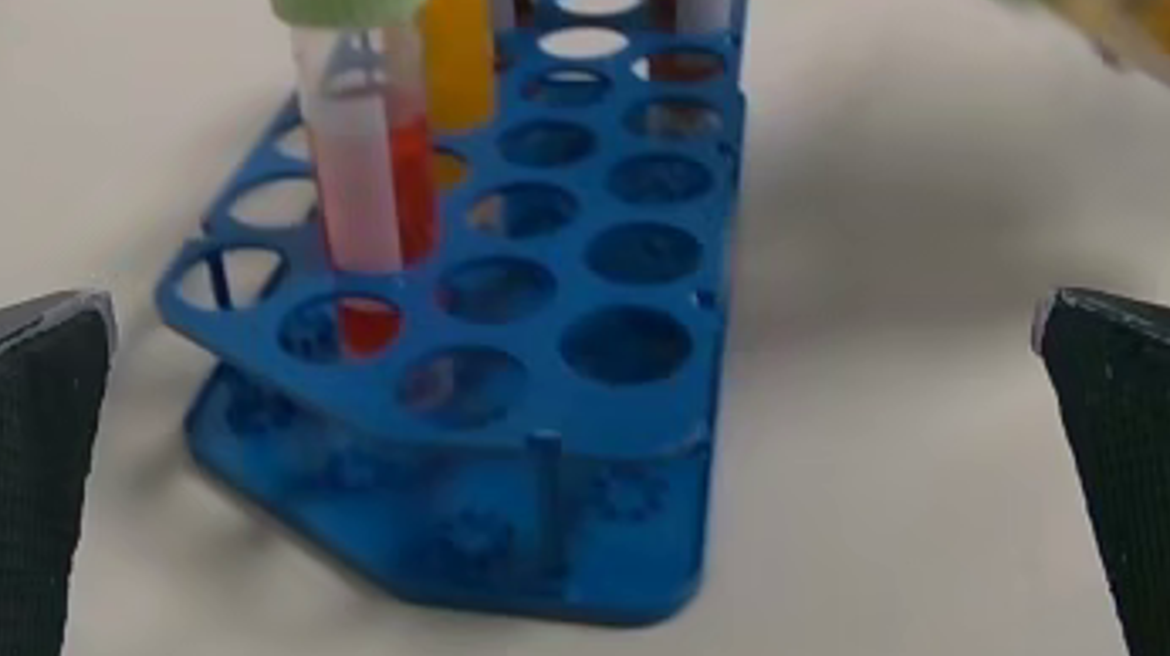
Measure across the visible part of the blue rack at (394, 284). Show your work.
True size ~ 13.1 cm
Edge pixels: (169, 264), (729, 314)
Size in the image = sqrt((729 - 169)**2 + (314 - 264)**2) = 562 px
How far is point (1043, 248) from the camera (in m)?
0.36
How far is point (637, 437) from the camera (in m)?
0.25
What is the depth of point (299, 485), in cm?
30.4
